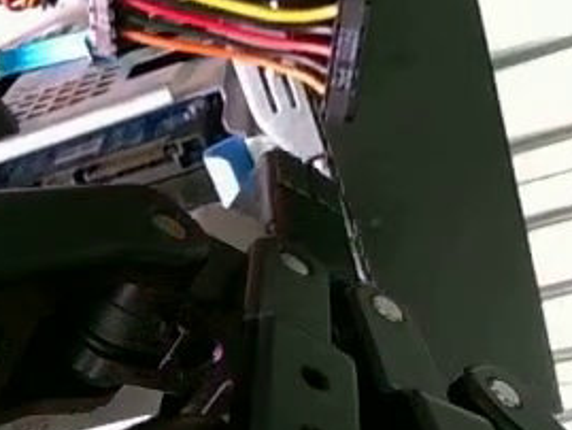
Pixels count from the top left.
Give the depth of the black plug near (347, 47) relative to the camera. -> The black plug near (347, 47) sits about 6.0 inches away.
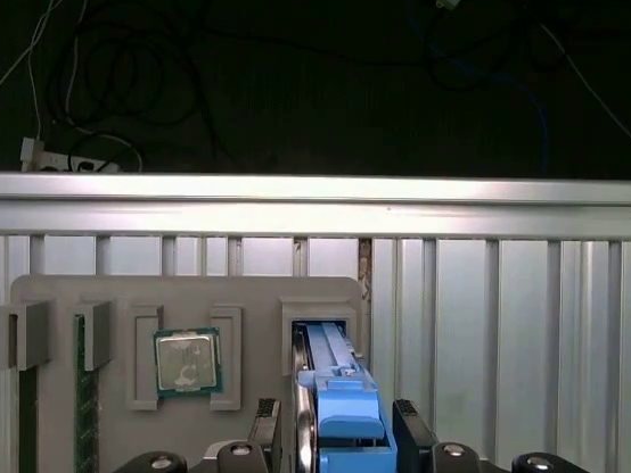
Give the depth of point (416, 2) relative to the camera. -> Point (416, 2) sits about 44.3 inches away.
